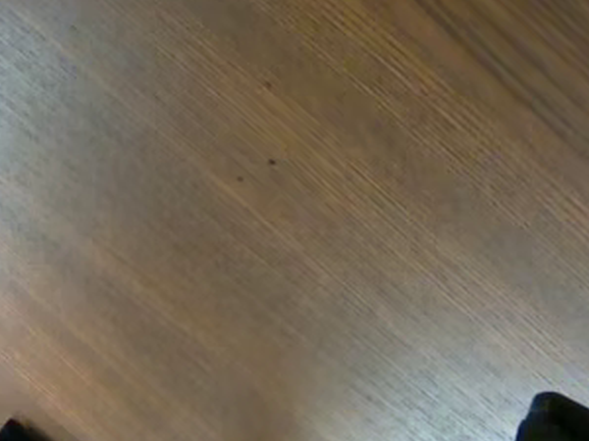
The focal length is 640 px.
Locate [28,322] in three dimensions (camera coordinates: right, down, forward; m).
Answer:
(-0.147, 0.056, 0.338)

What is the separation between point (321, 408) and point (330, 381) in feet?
0.06

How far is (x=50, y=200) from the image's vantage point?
0.991 feet

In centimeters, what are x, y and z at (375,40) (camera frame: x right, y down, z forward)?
(3.0, -6.8, 24.3)

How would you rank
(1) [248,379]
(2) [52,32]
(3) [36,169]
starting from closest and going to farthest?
(2) [52,32] < (3) [36,169] < (1) [248,379]

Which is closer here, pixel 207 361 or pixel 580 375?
pixel 580 375

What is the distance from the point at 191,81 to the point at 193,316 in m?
0.12

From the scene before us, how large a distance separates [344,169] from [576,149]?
0.280ft

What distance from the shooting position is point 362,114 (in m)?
0.26

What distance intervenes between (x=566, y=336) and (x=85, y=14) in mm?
242

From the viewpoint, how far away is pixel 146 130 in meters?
0.28

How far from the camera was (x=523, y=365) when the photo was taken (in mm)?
289

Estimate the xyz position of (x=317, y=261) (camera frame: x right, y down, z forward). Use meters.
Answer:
(0.009, 0.018, 0.287)

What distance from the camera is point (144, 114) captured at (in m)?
0.27

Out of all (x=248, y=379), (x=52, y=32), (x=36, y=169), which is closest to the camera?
(x=52, y=32)

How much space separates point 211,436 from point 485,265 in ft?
0.57

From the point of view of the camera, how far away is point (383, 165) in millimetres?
263

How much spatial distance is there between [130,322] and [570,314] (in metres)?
0.20

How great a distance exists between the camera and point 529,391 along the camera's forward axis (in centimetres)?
29.3

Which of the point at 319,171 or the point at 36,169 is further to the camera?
the point at 36,169

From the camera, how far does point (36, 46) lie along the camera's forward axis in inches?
10.62

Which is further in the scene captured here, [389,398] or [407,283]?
[389,398]

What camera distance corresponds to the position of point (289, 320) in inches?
11.92
